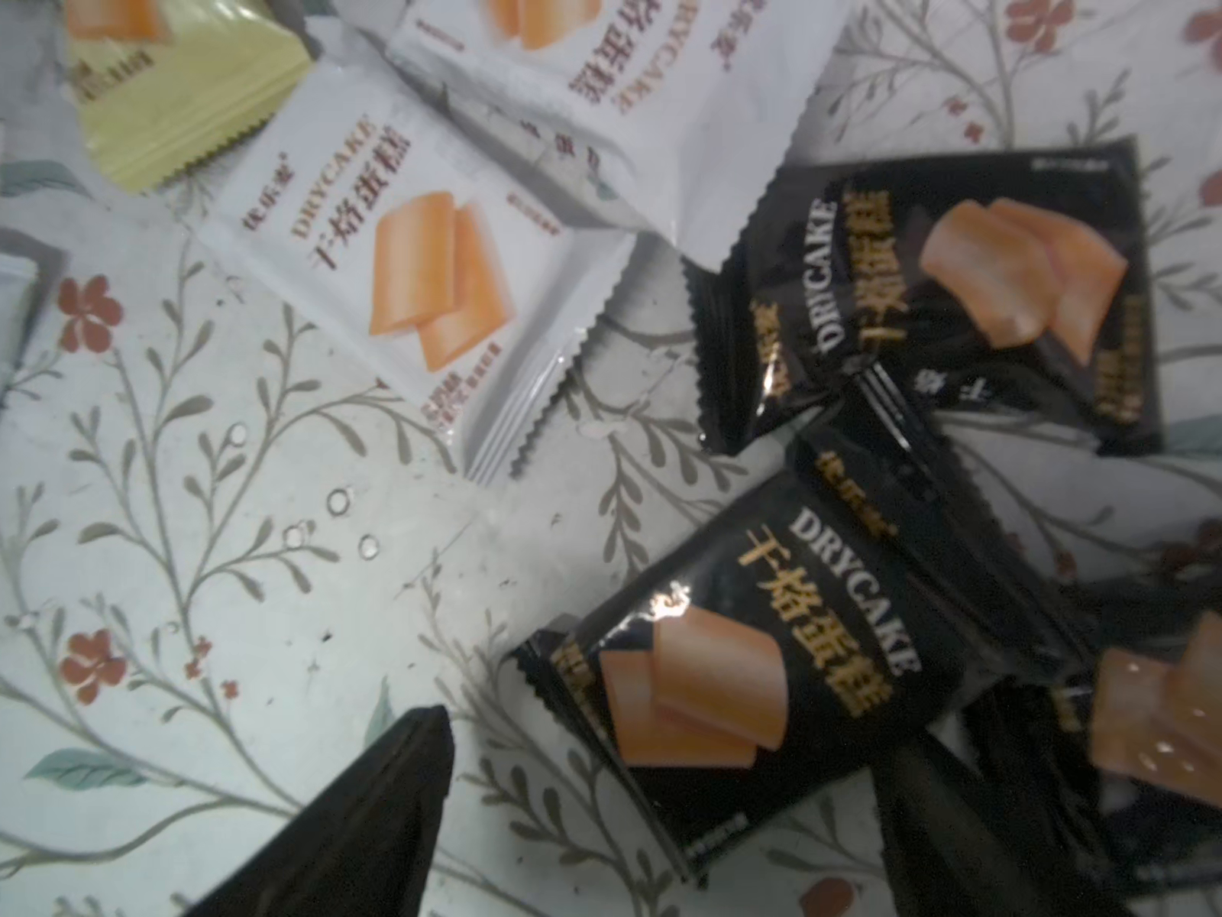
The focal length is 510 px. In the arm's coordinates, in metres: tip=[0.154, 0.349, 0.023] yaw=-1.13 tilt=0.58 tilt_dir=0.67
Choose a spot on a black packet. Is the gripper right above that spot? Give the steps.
Black packet: pixel (822, 297)
Spot straight below the gripper: (658, 742)
Offset right in the picture ≈ 0.030 m
Offset up in the picture ≈ 0.076 m
Picture right, in the arm's axes = (cos(yaw), sin(yaw)) = (cos(-1.13), sin(-1.13)) = (0.427, -0.904)
Picture up, in the arm's axes = (-sin(yaw), cos(yaw)) = (0.904, 0.427)
Move = offset right × picture right + offset up × picture up = 0.030 × (0.427, -0.904) + 0.076 × (0.904, 0.427) = (0.082, 0.005) m
Target = tip + move = (0.154, 0.349) + (0.082, 0.005) = (0.236, 0.354) m
Length of the move = √(0.082² + 0.005²) = 0.082 m
Lined up (within 0.02 m)? 0.082 ≥ 0.02, so no
